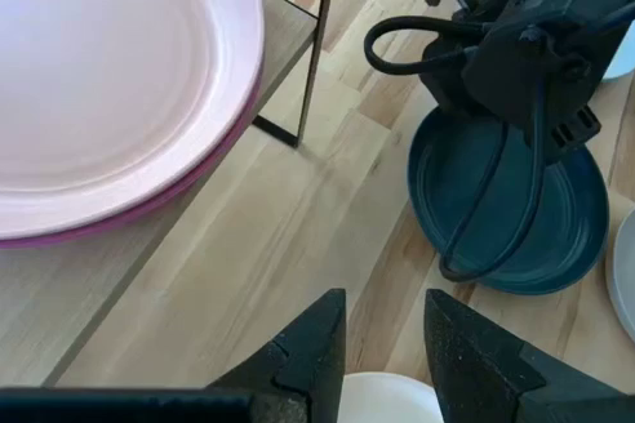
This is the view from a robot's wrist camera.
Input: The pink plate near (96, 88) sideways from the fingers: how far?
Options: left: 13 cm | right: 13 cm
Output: left: 13 cm
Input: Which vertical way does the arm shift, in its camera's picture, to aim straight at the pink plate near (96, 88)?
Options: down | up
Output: up
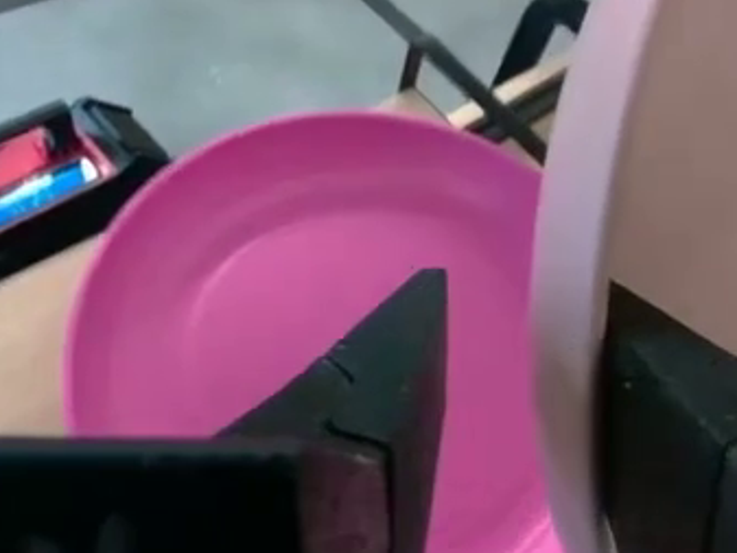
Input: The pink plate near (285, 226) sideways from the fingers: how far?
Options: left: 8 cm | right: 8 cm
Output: left: 8 cm
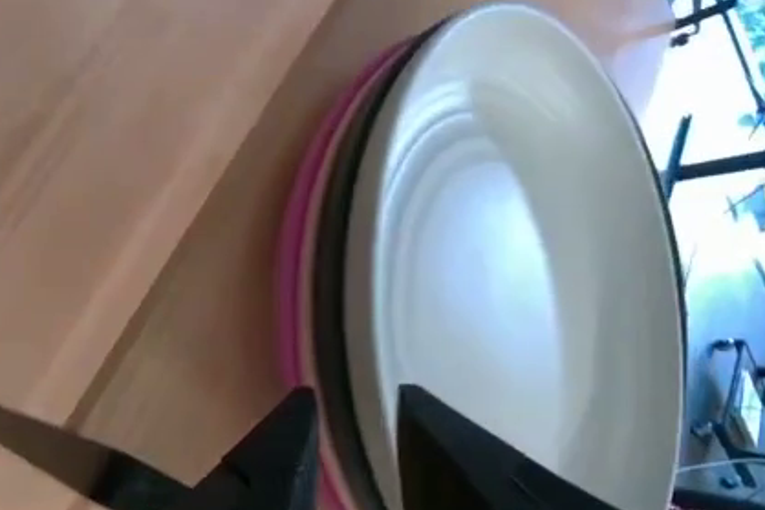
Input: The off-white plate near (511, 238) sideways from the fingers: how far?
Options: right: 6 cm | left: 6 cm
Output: right: 6 cm
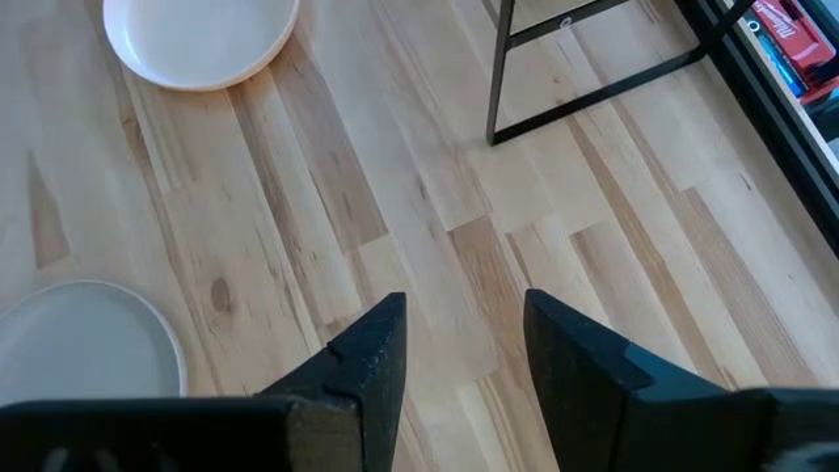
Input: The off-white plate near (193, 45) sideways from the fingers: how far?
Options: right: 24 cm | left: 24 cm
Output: left: 24 cm
